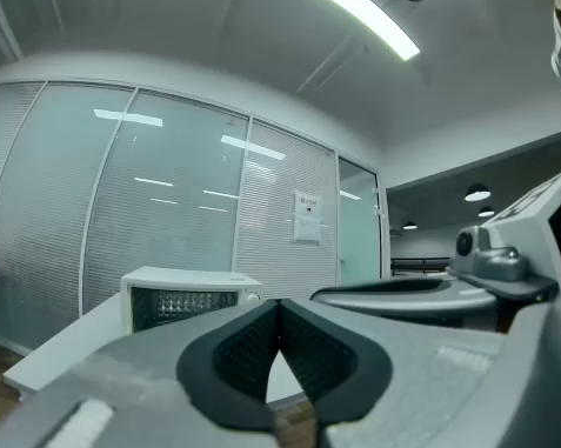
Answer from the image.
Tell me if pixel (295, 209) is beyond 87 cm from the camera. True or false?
true
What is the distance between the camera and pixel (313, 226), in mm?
Roughly 1687 mm from the viewpoint.
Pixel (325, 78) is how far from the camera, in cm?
Roughly 177.4 cm.
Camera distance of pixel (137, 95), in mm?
Maybe 1012 mm.
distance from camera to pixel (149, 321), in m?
It's about 0.557 m away.
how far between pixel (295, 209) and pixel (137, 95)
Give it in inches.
It's about 69.2 in.
